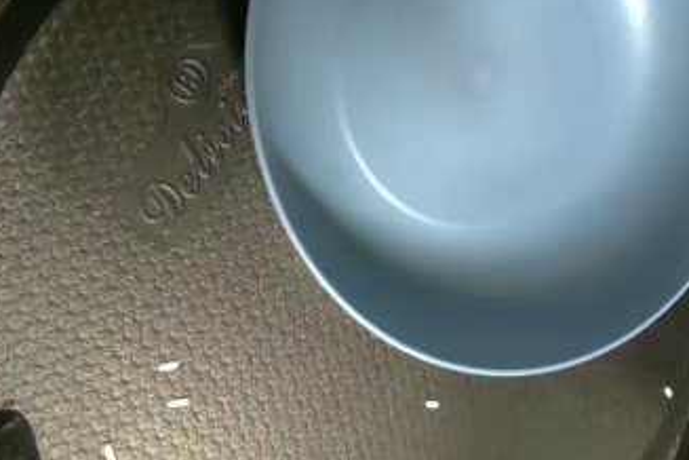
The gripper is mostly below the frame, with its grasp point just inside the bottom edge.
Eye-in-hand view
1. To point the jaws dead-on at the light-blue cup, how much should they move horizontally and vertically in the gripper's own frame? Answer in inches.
2.3 inches right and 0.0 inches up, then it's aligned.
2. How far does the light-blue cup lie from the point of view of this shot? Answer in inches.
10.6 inches from the camera.
